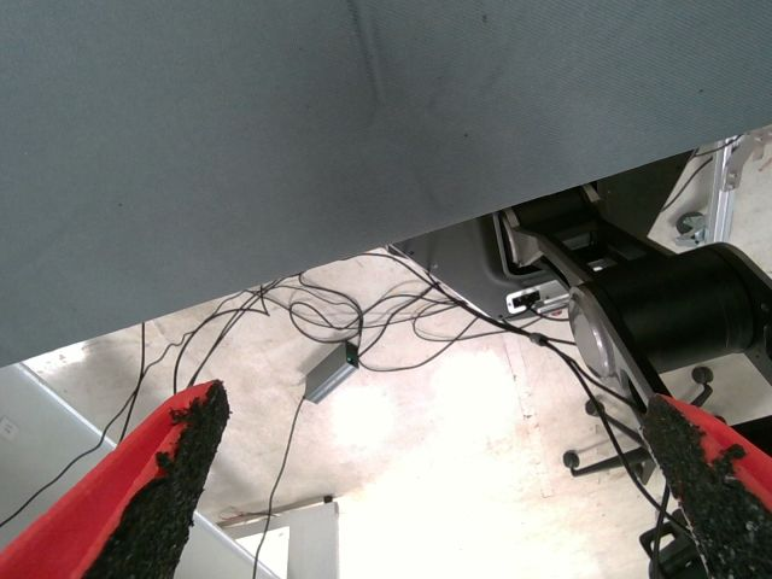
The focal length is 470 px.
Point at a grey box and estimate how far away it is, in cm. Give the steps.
Position in the image: (328, 375)
Opposite edges: (303, 397), (357, 347)
Size in pixels = sqrt((357 - 303)^2 + (397 - 347)^2) = 74 px
Actual size ≈ 23.7 cm
Distance = focal length * actual size / size in pixels = 470 * 23.7 / 74 = 150.5 cm
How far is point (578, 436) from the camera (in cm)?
186.0
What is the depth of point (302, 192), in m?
0.213
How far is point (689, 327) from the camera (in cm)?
48.1
